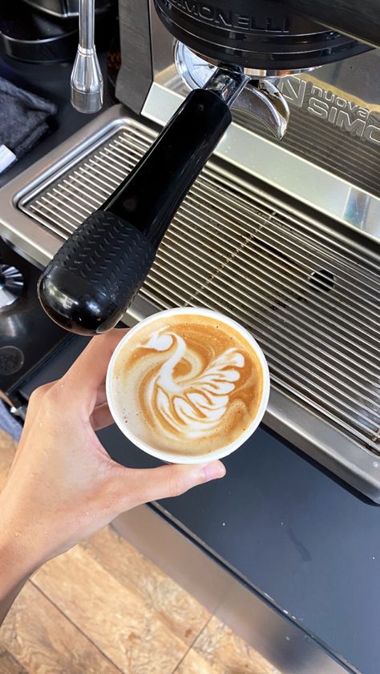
Input: I need the width of the cappuccino in cup.
Output: 8 centimetres
Input: please estimate depth for the cappuccino in cup
Output: 47 centimetres
